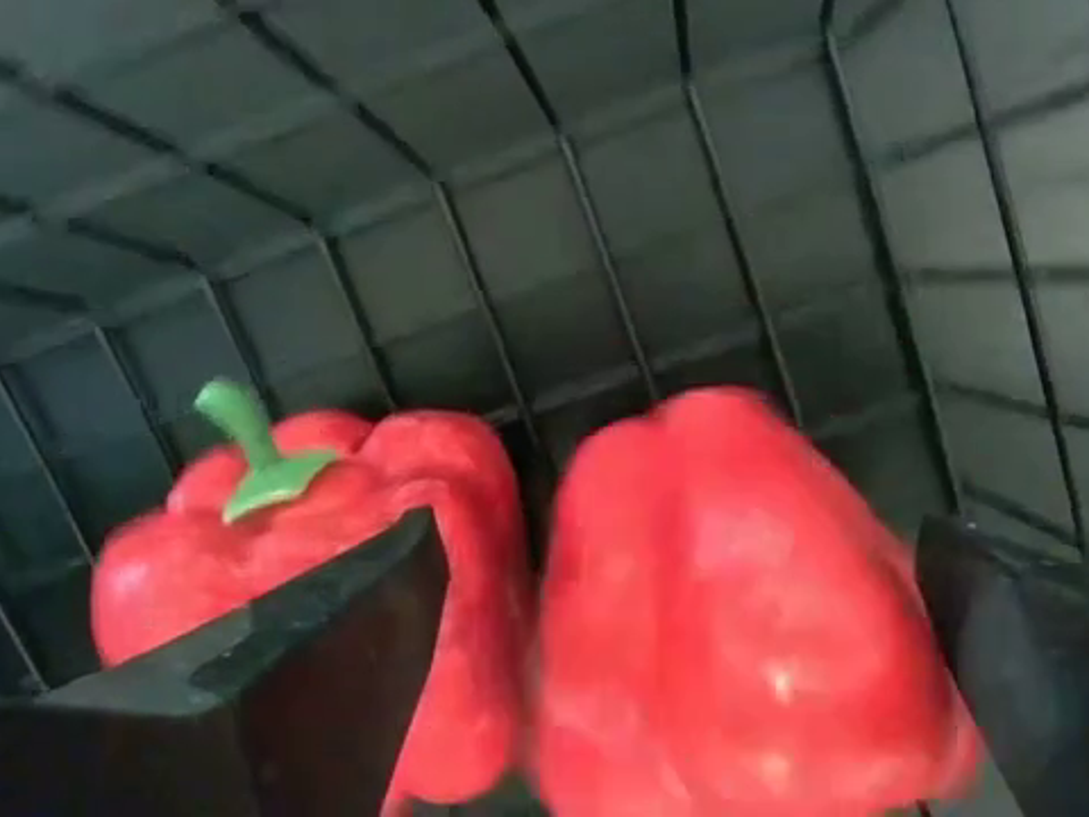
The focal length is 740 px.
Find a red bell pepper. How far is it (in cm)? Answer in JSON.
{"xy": [745, 695], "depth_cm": 9.2}
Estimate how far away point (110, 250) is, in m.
0.147
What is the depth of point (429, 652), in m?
0.099
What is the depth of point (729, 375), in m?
0.164
